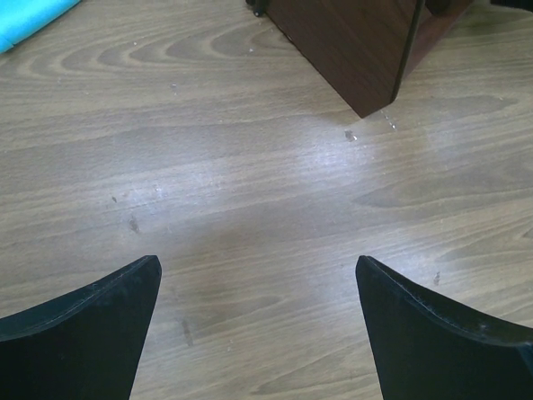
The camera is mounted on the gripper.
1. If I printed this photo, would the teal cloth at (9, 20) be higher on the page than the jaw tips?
yes
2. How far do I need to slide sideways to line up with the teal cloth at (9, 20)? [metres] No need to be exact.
left 0.17 metres
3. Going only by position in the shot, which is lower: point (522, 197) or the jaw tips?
the jaw tips
